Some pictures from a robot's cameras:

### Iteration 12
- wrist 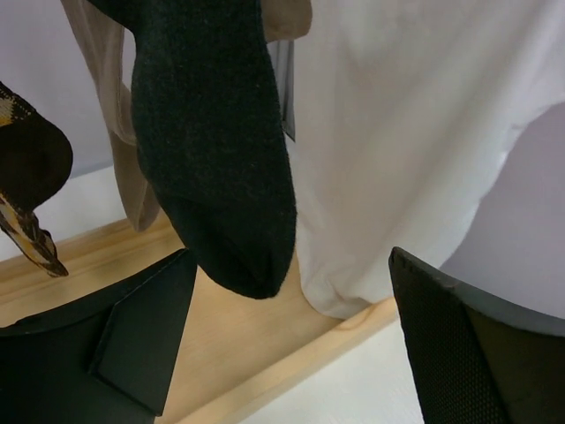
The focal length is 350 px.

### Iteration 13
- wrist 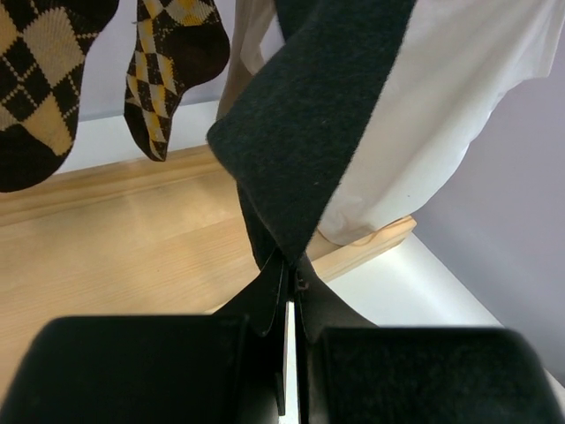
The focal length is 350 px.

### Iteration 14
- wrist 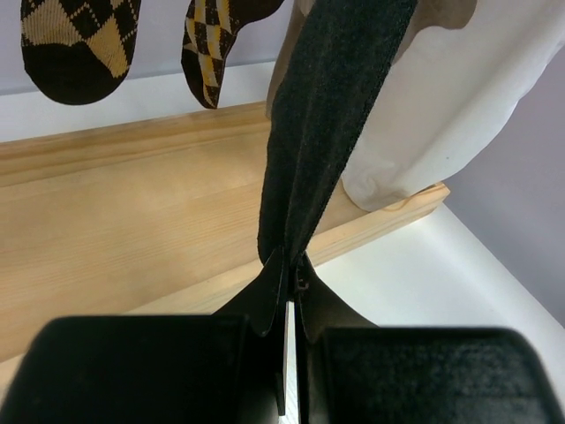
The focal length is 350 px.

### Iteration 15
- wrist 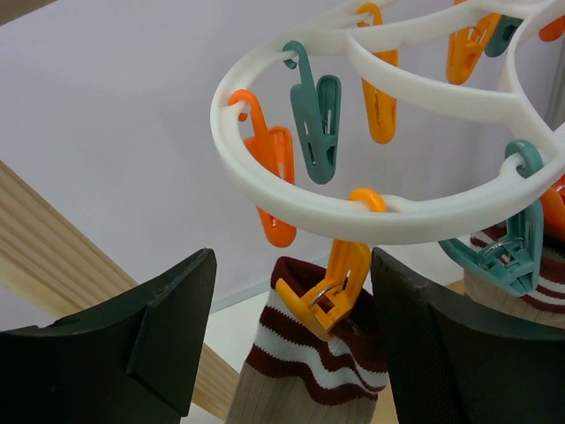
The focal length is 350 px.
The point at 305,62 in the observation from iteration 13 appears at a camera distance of 5.2 in.

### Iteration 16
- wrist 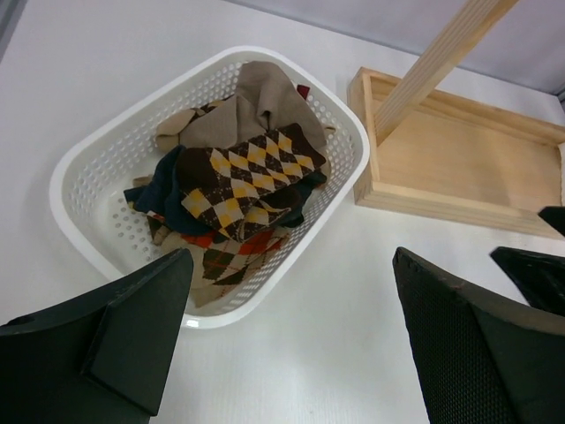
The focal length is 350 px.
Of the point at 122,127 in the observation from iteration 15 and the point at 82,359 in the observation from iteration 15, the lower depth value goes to the point at 82,359 in the observation from iteration 15.
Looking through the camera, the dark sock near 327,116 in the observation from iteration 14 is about 4.5 in away.
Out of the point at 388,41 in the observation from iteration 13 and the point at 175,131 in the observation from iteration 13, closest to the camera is the point at 388,41 in the observation from iteration 13.
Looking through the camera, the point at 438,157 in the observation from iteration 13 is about 13.5 in away.
